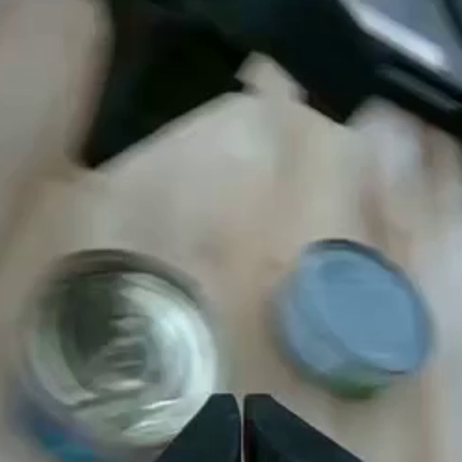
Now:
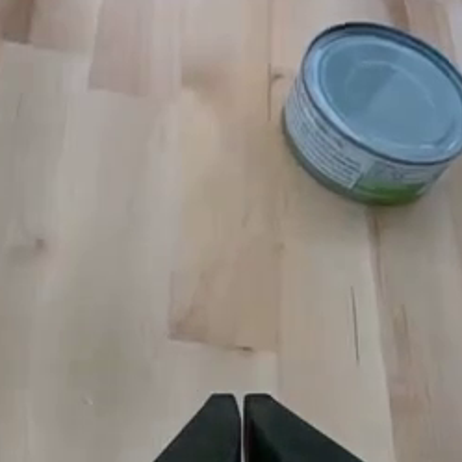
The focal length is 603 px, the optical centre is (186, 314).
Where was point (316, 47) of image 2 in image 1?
[312, 253]
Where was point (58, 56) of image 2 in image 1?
[95, 204]
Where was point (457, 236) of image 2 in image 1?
[401, 438]
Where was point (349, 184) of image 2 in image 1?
[322, 370]
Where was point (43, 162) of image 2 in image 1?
hidden
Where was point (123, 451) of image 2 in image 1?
out of view
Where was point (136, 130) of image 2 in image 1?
hidden
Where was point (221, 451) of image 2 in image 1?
on the gripper
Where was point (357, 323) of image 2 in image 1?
out of view
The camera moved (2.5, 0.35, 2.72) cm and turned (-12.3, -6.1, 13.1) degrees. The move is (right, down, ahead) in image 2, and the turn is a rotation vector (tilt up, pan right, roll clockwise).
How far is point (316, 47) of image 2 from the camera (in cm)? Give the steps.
In image 1: (312, 253)
Lens distortion: small
Without the rotation = (312, 253) rotated by (12.3, 6.1, -13.1) degrees = (355, 77)
Shift in x = 355 - 316 = 39 px
Pixels from centre = 355 - 186 = 169 px
Depth = (focal length * move right - pixels from centre * move ahead) / shift = (603 * 2.5 - 169 * 2.72) / 39 = (1507.5 - 459.68) / 39 = 1047.82 / 39 = 26.9 cm
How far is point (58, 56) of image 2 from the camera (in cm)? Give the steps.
In image 1: (95, 204)
Lens distortion: small
Without the rotation = (95, 204) rotated by (12.3, 6.1, -13.1) degrees = (117, 84)
Shift in x = 117 - 58 = 59 px
Pixels from centre = 117 - 186 = -69 px
Depth = (focal length * move right - pixels from centre * move ahead) / shift = (603 * 2.5 - (-69) * 2.72) / 59 = (1507.5 - (-187.68)) / 59 = 1695.18 / 59 = 28.7 cm
